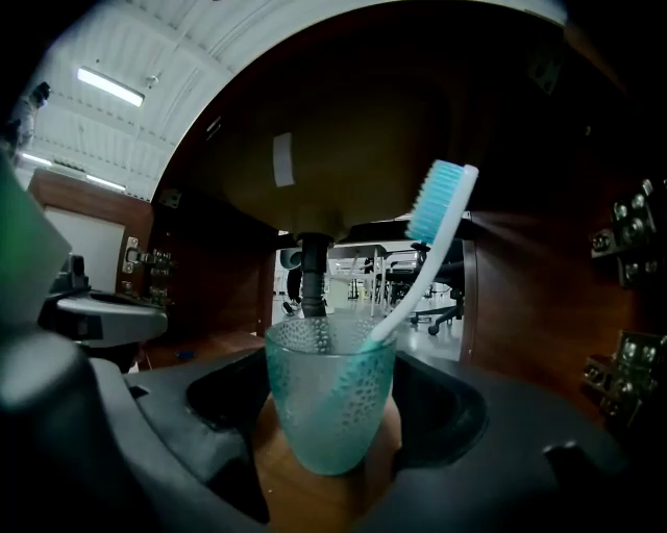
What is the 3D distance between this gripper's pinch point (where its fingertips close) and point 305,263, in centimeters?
13.3

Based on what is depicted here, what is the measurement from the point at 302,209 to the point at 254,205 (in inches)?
3.38

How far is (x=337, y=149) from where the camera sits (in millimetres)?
132

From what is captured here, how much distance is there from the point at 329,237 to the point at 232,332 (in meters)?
0.351

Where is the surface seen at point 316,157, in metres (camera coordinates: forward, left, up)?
(0.141, 0.017, 0.119)

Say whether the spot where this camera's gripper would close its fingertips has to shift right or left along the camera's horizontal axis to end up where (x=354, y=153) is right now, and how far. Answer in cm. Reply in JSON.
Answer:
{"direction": "right", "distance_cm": 2.8}

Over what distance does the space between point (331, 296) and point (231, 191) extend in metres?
1.867

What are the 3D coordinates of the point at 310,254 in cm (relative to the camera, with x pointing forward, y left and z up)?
(21.5, 3.2, 2.5)

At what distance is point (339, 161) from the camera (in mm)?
141

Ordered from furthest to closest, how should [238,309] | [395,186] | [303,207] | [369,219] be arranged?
[238,309]
[369,219]
[303,207]
[395,186]

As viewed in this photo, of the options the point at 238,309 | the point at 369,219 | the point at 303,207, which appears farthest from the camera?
the point at 238,309

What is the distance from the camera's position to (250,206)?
0.224 m

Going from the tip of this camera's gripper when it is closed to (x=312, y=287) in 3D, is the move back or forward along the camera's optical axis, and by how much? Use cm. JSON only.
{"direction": "forward", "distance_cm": 10.9}

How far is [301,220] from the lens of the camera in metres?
0.205

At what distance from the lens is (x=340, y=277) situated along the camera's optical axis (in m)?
1.933

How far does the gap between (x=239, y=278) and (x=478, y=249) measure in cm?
55.8

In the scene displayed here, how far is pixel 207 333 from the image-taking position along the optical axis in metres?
0.303

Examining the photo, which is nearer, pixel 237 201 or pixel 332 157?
pixel 332 157

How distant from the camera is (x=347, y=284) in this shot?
1982 millimetres

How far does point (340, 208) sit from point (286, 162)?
0.288 ft

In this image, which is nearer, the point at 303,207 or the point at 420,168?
the point at 420,168

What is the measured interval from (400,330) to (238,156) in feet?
3.768

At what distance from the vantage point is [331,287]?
6.604ft

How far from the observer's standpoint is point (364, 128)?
0.371 feet

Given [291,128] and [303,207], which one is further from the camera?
[303,207]

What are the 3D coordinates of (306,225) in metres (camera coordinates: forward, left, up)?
(0.203, 0.035, 0.063)

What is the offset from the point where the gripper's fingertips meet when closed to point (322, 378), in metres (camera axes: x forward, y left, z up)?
(-0.051, -0.003, 0.011)
